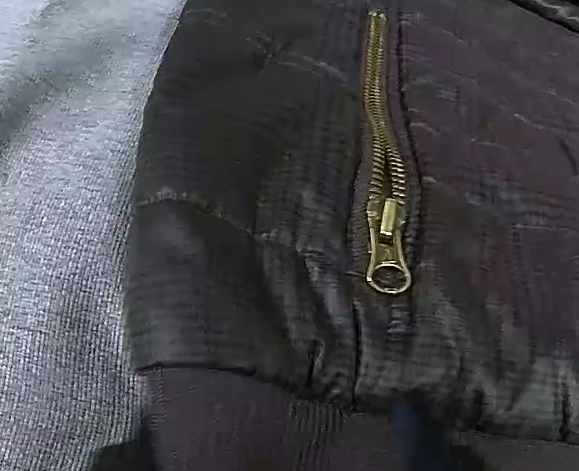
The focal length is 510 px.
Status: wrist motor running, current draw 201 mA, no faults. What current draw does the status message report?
201 mA
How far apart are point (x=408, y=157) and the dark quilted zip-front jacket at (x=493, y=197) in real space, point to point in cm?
~2.8 centimeters.
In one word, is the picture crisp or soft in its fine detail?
Soft
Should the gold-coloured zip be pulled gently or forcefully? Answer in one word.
Gently
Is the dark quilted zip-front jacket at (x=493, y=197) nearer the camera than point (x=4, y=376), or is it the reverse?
Point (x=4, y=376).
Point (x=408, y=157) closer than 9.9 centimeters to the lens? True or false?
False.
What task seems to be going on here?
It looks like a dark garment lying on grey fabric is being handled, though the exact task isn't clear.
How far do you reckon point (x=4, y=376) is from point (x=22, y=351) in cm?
~0.8 centimeters.
